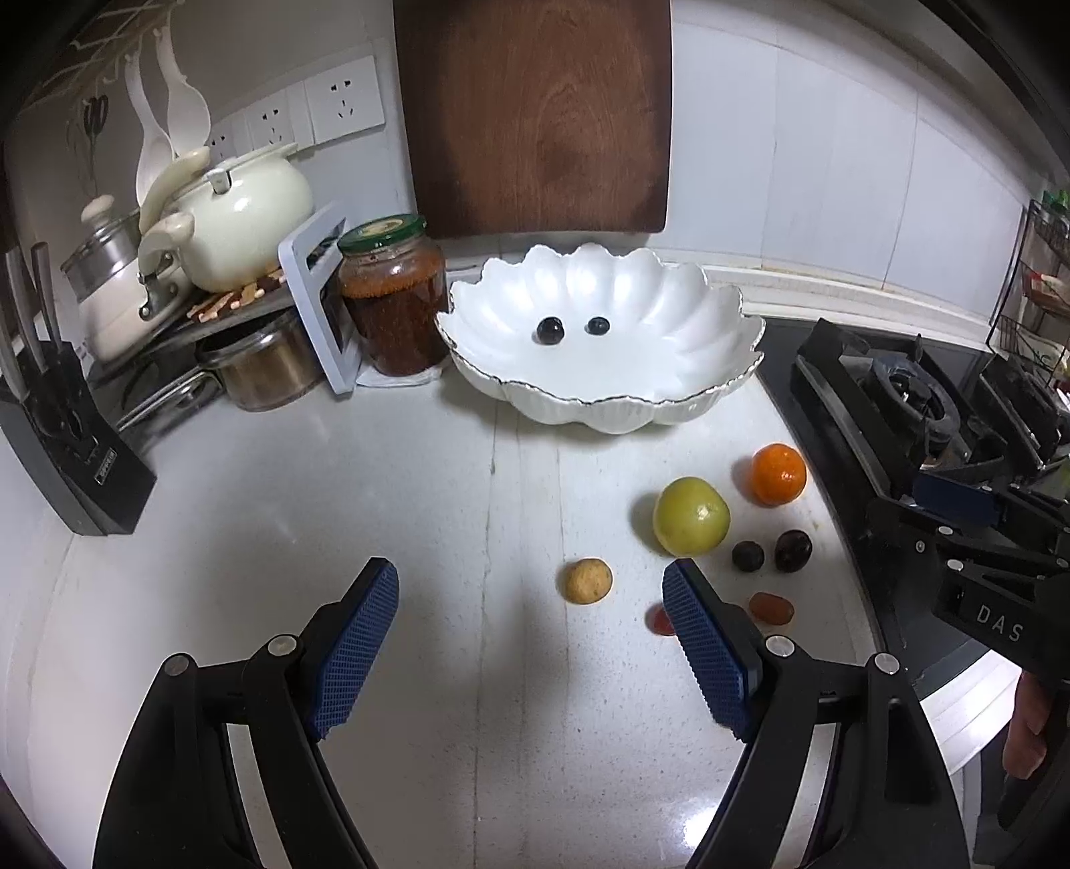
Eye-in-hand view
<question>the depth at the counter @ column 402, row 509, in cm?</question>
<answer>28.5 cm</answer>
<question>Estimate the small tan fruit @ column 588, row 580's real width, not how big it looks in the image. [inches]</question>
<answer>1.2 in</answer>
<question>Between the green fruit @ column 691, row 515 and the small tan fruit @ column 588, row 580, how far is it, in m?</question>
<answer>0.069 m</answer>
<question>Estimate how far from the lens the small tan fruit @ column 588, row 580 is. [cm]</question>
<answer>21.8 cm</answer>
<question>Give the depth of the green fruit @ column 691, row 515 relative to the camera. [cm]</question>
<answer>21.7 cm</answer>
